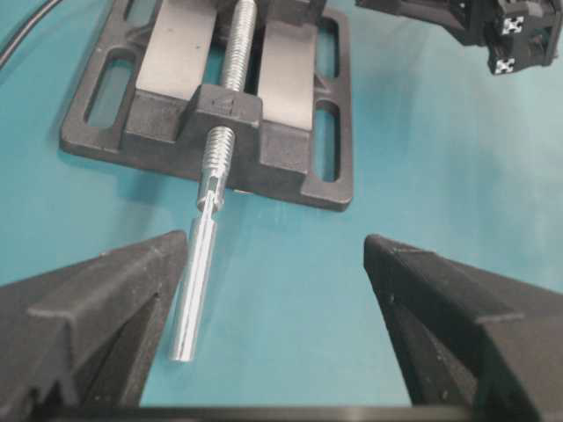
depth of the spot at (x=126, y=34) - 35 centimeters
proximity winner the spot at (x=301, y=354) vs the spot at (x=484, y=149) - The spot at (x=301, y=354)
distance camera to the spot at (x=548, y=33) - 31 centimeters
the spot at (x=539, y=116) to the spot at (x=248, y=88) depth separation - 9 centimeters
